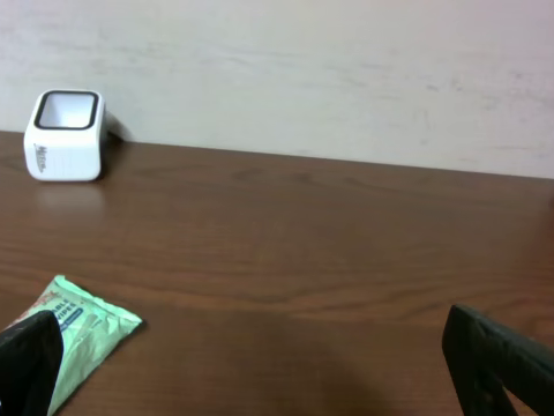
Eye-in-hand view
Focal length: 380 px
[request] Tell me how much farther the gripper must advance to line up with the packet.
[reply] about 0.129 m
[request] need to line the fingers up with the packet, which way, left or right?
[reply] left
